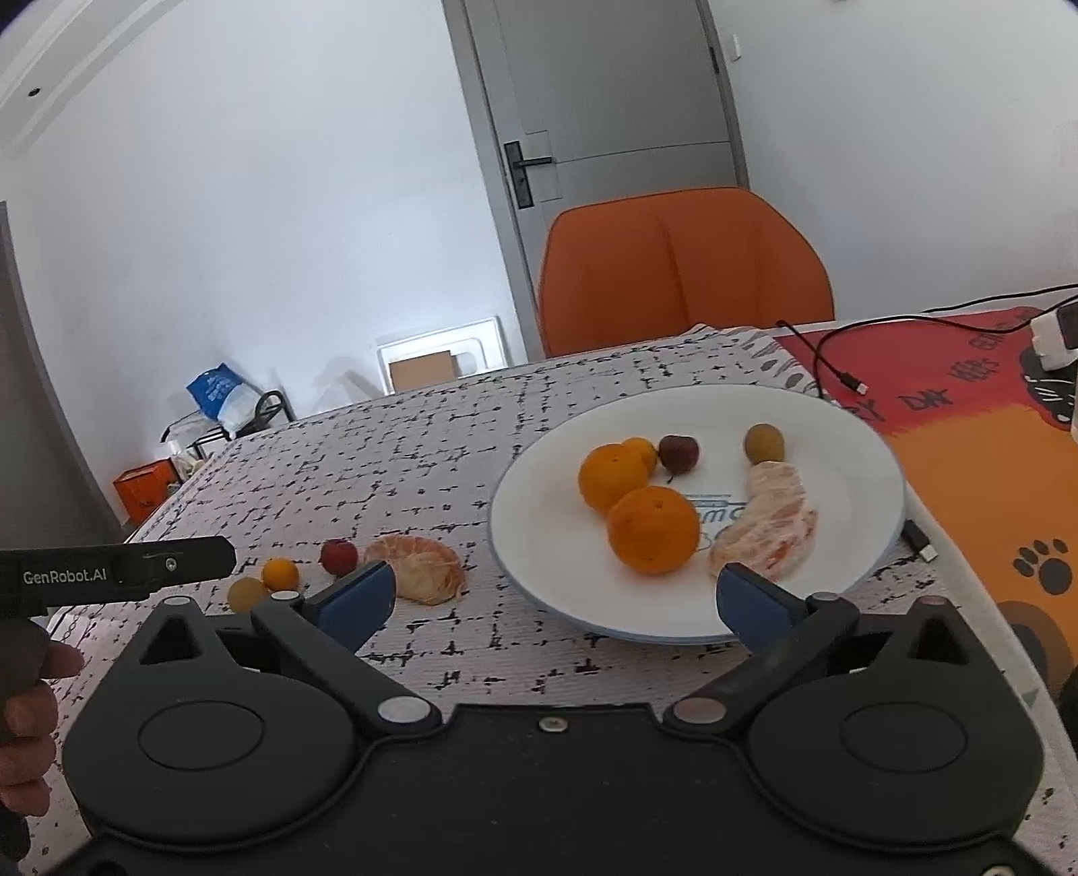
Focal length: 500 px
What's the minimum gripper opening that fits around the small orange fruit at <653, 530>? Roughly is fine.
42 millimeters
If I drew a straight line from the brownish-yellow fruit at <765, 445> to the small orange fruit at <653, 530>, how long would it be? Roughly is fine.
104 millimeters
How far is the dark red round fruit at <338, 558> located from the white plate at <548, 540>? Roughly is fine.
133 millimeters
